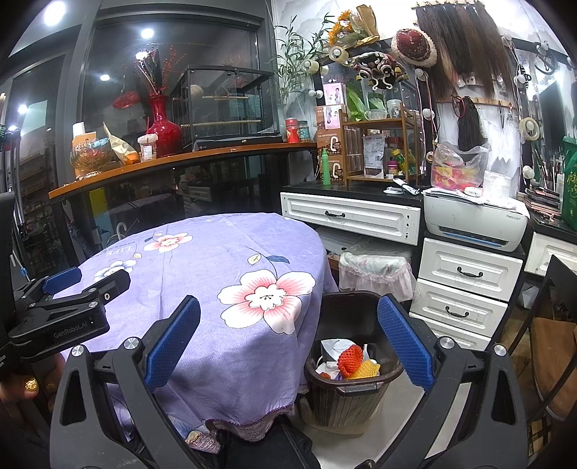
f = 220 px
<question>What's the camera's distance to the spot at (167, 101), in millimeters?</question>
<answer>Depth: 990mm.</answer>
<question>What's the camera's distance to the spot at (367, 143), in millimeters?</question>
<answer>Depth: 1018mm.</answer>
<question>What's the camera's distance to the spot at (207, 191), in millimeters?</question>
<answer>Depth: 2030mm.</answer>
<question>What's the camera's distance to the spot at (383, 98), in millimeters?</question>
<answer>Depth: 956mm.</answer>
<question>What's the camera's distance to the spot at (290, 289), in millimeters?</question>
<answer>Depth: 345mm.</answer>
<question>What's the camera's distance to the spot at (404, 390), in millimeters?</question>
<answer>Depth: 663mm.</answer>
